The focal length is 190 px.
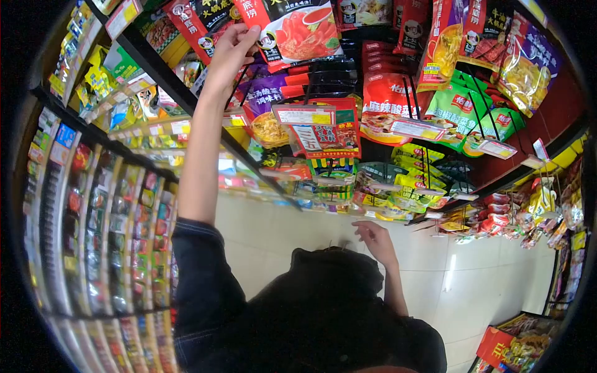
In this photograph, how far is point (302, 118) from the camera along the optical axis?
0.303m

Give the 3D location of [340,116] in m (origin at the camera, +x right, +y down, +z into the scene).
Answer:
(0.076, -0.139, 0.380)

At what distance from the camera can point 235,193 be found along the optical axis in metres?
1.613

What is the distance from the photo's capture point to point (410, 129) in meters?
0.263

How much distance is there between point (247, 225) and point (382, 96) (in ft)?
4.787

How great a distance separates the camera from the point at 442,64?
210mm

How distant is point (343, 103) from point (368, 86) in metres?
0.105

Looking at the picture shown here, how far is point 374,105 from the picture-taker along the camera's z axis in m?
0.434

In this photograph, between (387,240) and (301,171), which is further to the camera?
(301,171)

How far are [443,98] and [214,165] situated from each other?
1.796 ft

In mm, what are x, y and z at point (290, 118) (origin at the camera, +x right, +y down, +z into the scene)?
(-24, -108, 309)

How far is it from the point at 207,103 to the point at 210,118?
0.085 feet

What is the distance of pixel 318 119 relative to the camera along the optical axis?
298 mm

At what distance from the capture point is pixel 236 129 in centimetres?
59.2

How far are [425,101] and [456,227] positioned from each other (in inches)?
29.16

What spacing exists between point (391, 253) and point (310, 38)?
504 mm

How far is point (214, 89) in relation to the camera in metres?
0.233

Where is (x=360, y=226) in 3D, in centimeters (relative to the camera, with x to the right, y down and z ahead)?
(15.1, 11.8, 49.1)

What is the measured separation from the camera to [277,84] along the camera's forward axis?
447 millimetres

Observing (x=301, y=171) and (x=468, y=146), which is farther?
(x=301, y=171)
